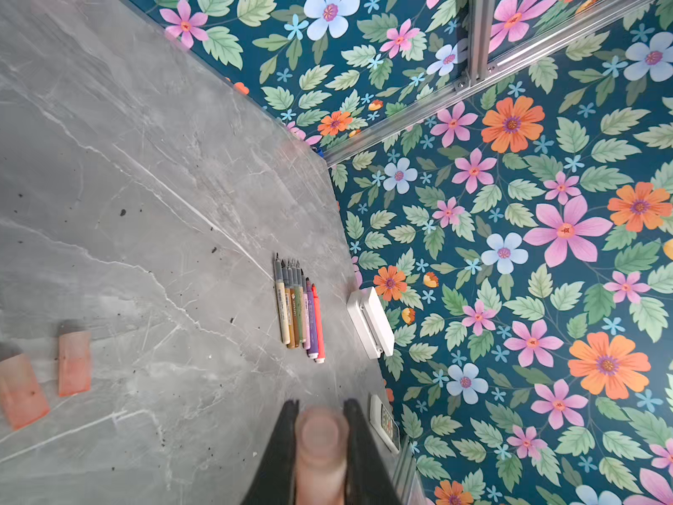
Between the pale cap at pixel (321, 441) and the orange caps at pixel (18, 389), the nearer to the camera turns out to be the pale cap.
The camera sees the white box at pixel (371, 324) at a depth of 622 mm.
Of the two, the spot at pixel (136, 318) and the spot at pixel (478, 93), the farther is the spot at pixel (478, 93).
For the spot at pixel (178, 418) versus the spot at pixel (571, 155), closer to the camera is the spot at pixel (178, 418).
